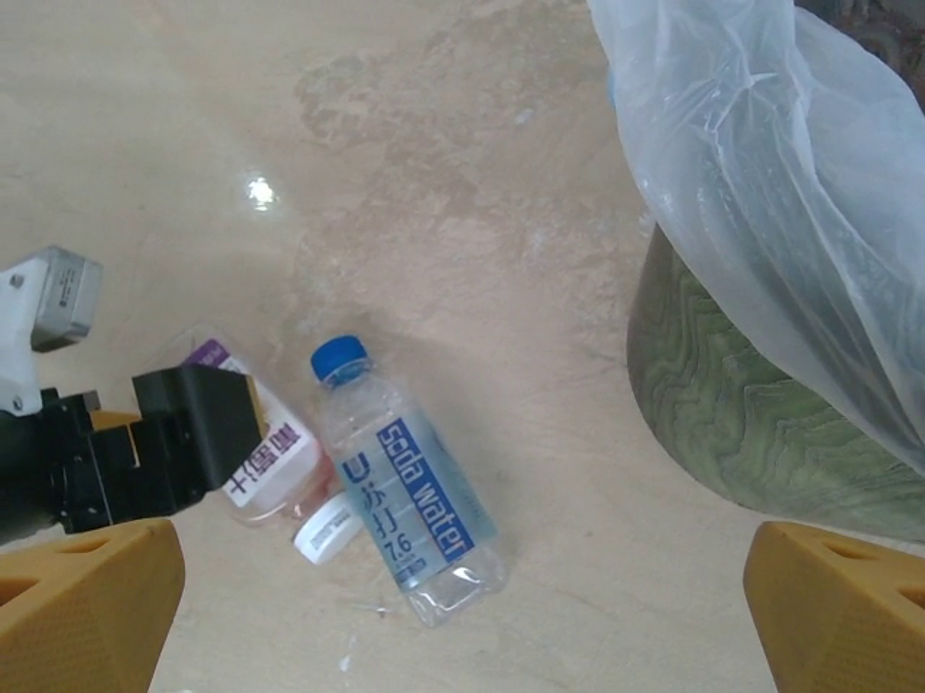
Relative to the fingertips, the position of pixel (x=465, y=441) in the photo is higher.
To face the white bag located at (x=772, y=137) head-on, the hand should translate 46 mm to the right and 62 mm up.
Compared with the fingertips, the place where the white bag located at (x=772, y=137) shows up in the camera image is higher.
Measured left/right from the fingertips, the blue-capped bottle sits 19 mm to the left.
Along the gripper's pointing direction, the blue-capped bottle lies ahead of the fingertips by 142 mm.
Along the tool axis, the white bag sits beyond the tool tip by 21 mm.
